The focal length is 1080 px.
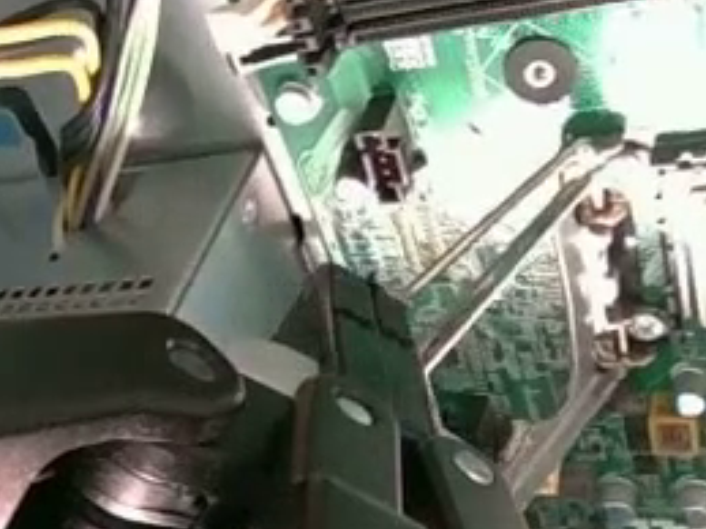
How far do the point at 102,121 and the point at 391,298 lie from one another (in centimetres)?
6.6

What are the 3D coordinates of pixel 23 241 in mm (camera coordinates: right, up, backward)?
(-68, 5, -220)

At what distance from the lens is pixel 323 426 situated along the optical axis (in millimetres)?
115

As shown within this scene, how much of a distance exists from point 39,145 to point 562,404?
125mm

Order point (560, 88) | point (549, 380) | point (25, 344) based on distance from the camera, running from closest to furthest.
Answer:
point (25, 344), point (560, 88), point (549, 380)

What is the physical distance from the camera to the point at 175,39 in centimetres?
20.8

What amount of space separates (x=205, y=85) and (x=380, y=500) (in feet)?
0.409

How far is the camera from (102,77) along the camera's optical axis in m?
0.185

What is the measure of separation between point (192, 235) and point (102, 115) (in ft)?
0.087

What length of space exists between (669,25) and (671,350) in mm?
68

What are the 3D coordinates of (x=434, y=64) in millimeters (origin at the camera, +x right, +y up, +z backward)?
(13, 33, -187)

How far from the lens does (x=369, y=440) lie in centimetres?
11.7

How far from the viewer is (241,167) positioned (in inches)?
8.48

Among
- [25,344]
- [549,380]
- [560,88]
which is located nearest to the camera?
[25,344]

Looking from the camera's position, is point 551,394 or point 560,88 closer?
point 560,88

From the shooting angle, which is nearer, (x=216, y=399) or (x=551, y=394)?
(x=216, y=399)

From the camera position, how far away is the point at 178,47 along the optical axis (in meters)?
0.209

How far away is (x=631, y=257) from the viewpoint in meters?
0.200

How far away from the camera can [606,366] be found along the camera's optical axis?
21.3cm

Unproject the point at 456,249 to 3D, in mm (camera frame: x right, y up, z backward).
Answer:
(19, 2, -204)

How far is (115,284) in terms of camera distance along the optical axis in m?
0.196

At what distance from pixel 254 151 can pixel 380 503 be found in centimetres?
12.3
